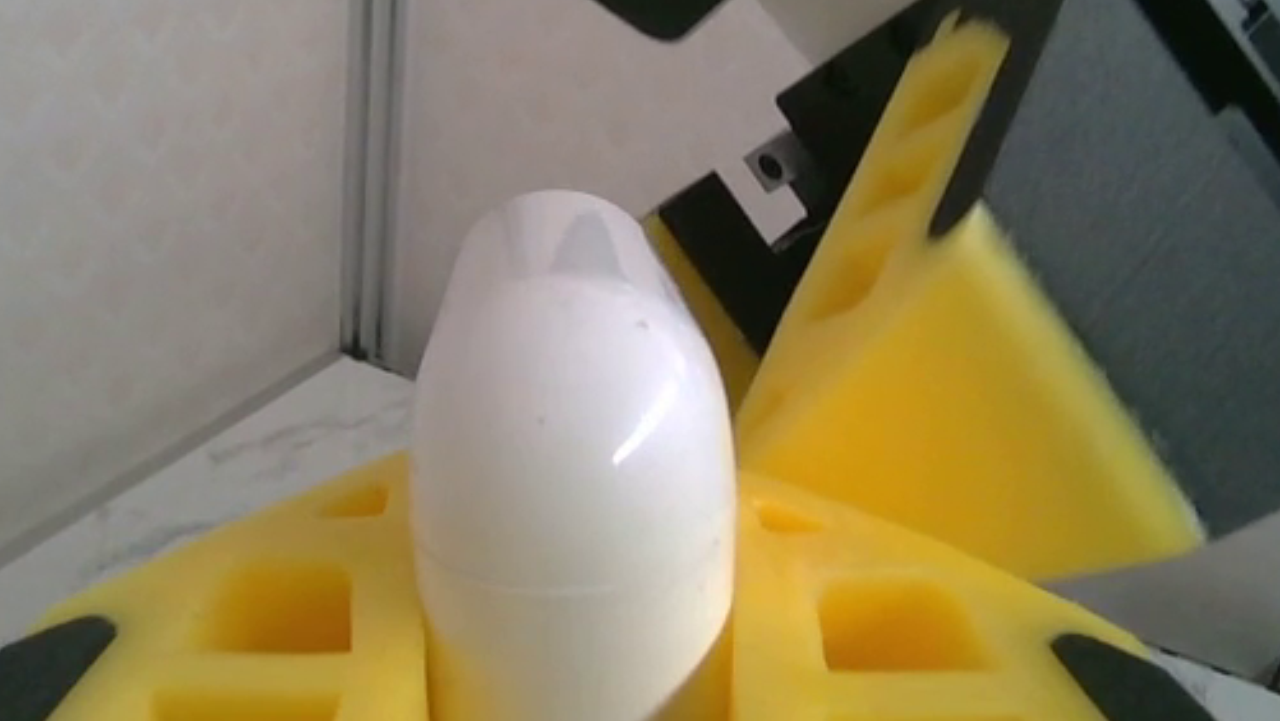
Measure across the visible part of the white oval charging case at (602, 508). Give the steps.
Physical size ≈ 2.1 cm
Edge pixels: (412, 508), (734, 508)
Size in pixels = 734 - 412 = 322 px
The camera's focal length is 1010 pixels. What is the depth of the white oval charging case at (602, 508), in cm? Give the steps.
Distance from the camera = focal length × physical size / size in pixels = 1010 × 2.1 / 322 = 6.6 cm
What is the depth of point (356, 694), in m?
0.061
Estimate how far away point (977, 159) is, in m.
0.090
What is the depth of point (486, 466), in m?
0.062
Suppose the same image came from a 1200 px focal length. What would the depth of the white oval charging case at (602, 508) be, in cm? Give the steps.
Distance from the camera = focal length × physical size / size in pixels = 1200 × 2.1 / 322 = 7.8 cm
